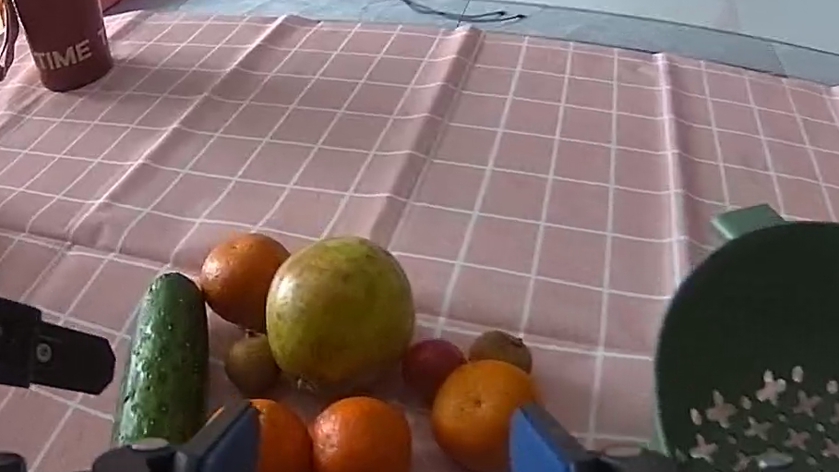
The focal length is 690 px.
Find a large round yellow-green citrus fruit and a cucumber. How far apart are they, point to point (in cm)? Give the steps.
Large round yellow-green citrus fruit: at (339, 311), depth ≈ 26.6 cm
Cucumber: at (164, 386), depth ≈ 26.4 cm
Difference in the image plane ≈ 7.7 cm
Depth difference = 26.6 - 26.4 = 0.2 cm
Total distance = √(difference in the image plane² + depth difference²) = √(7.7² + 0.2²) = 7.7 cm
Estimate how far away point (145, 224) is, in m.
0.393
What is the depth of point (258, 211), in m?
0.399
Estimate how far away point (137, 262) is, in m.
0.368
